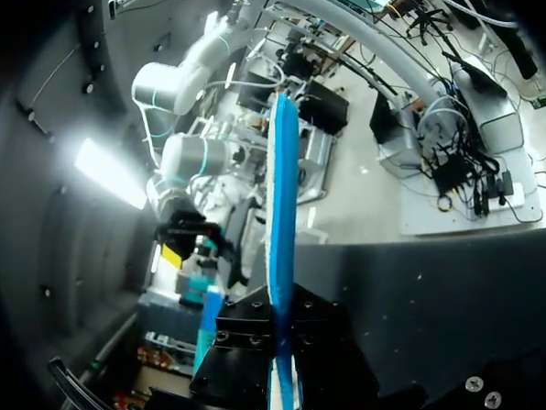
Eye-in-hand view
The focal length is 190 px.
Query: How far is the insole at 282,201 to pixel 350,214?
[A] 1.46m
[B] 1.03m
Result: A
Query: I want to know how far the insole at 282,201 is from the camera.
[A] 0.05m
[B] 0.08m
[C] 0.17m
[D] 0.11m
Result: B
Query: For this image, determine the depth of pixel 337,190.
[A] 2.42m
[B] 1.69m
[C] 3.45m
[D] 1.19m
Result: B
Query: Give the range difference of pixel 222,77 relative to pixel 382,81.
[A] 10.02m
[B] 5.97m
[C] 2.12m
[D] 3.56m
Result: D
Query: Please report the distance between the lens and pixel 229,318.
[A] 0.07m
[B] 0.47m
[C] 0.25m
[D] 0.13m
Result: A
